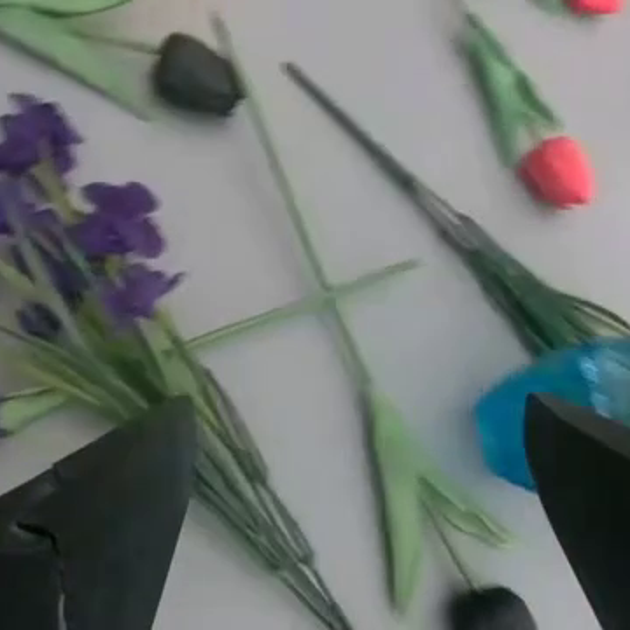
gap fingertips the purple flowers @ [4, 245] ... 16.8 cm.
